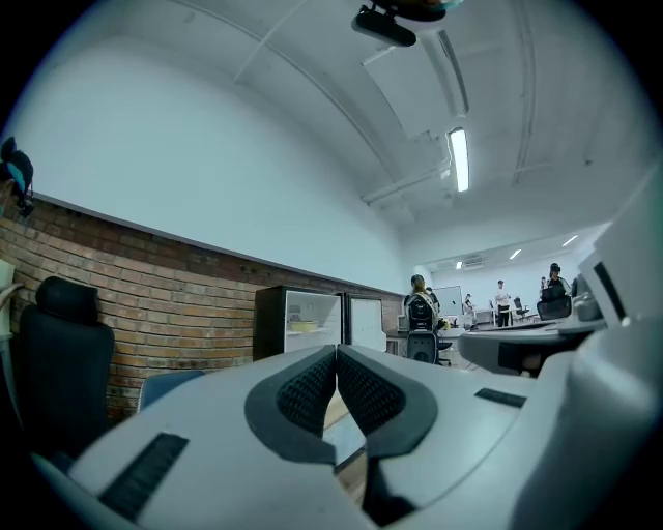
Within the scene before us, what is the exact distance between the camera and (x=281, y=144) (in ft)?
4.193

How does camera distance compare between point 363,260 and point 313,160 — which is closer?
point 313,160

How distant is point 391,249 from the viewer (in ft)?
9.957

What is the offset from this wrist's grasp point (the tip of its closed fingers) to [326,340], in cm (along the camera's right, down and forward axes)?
(-4.1, 44.2, 85.5)

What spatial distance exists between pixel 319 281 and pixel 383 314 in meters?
1.605

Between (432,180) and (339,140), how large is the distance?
1.474 m

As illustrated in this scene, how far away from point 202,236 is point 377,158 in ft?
8.007

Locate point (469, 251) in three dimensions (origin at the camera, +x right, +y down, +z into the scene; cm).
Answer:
(284.0, -28.6, 259.6)

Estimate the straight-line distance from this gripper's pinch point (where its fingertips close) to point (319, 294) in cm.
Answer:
76.9

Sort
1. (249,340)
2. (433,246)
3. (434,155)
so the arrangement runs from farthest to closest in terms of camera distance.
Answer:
(433,246) > (434,155) > (249,340)

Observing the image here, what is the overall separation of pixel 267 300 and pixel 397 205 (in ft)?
10.518

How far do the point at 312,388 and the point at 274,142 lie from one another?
1772 millimetres

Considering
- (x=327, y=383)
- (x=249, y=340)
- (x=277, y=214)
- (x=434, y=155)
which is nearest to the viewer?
(x=327, y=383)

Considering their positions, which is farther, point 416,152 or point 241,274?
point 416,152

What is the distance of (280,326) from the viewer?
2.194 feet

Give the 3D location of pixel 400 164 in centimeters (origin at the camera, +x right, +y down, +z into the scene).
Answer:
(117.2, -173.2, 227.6)

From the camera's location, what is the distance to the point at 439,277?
15.253 ft

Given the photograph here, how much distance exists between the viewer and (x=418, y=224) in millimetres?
3529

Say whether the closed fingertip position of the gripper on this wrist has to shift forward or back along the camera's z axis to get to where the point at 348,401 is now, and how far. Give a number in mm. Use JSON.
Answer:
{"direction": "back", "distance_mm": 23}

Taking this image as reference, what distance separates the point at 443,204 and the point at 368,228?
7.216 feet

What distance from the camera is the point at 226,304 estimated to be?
0.853m

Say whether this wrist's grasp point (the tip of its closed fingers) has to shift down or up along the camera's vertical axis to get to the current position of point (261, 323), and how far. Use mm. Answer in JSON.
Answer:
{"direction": "down", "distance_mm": 276}

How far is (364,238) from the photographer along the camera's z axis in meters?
2.207

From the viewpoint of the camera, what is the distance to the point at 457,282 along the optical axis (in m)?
4.223

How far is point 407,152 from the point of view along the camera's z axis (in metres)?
2.039

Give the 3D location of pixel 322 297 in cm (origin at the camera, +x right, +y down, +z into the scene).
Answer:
(-5.4, 19.2, 89.5)

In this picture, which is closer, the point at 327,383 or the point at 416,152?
the point at 327,383
